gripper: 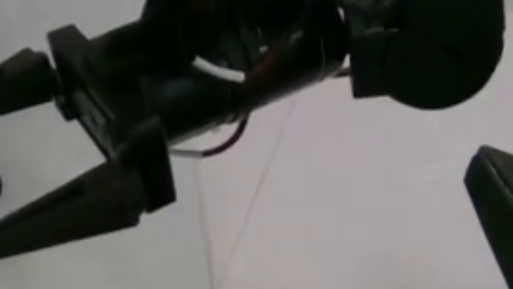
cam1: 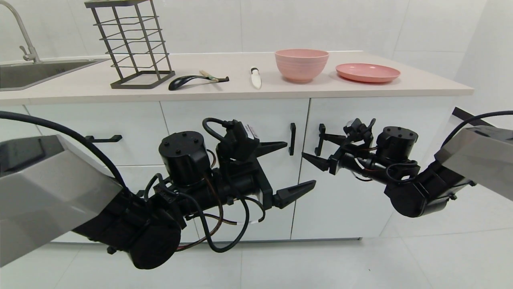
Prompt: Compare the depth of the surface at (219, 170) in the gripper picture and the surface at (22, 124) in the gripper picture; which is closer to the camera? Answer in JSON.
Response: {"answer": "surface at (22, 124) in the gripper picture"}

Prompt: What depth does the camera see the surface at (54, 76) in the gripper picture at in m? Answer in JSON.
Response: {"answer_m": 0.333}

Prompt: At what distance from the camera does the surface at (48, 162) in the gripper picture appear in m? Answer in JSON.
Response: {"answer_m": 0.458}

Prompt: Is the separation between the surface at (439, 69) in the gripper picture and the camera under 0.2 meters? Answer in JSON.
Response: {"answer": false}

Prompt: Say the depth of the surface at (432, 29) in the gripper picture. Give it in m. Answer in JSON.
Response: {"answer_m": 0.322}

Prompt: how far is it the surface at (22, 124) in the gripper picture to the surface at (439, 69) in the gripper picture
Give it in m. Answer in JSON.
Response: {"answer_m": 0.272}

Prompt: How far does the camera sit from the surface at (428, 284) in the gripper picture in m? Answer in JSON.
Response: {"answer_m": 1.044}

